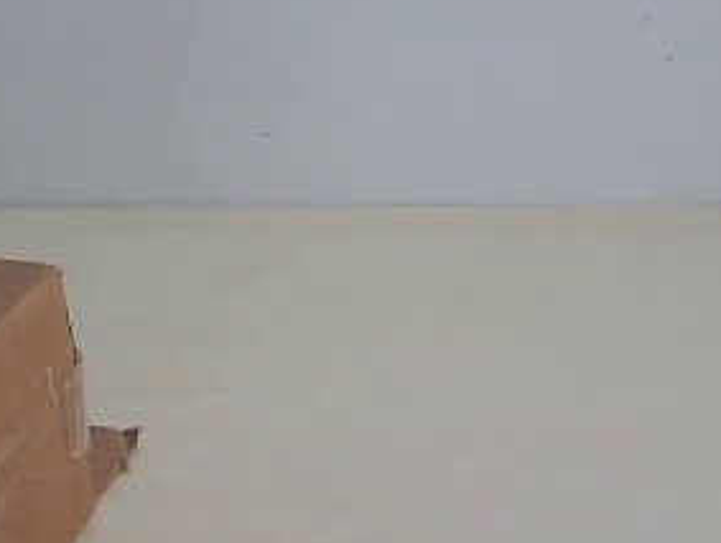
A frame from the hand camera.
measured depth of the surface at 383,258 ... 67.5 centimeters.
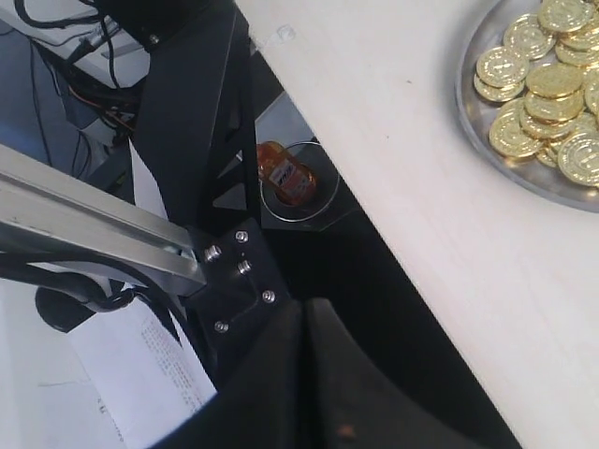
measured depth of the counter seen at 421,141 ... 35.5 centimeters.
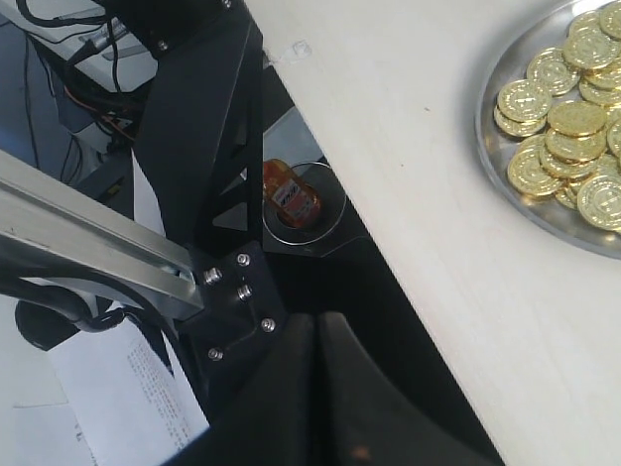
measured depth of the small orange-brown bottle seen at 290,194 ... 125.9 centimeters.
